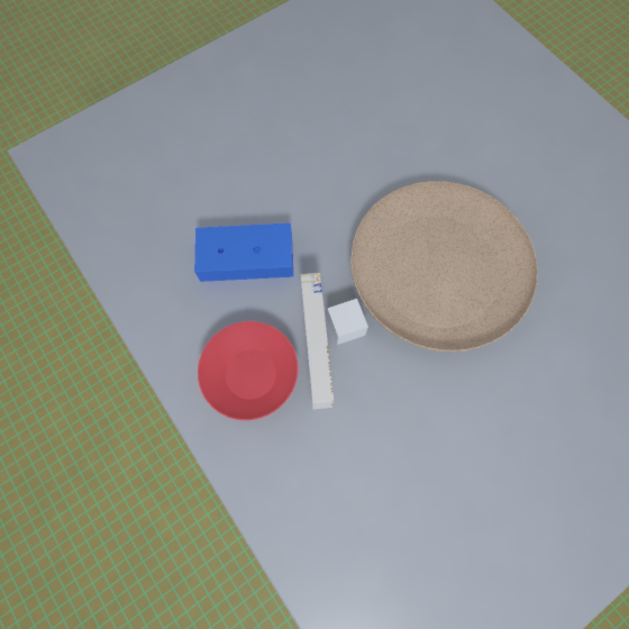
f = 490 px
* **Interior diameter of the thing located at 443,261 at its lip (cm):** 22
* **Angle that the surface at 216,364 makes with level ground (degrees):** 44
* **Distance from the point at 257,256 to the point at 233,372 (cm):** 14
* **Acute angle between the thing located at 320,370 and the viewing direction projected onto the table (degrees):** 4
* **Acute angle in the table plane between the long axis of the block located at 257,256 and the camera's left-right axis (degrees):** 3
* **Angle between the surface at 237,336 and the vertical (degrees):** 44
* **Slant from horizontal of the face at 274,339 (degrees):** 48
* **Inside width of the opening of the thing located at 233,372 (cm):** 11
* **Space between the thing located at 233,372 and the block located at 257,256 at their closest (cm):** 6
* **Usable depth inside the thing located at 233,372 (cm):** 3
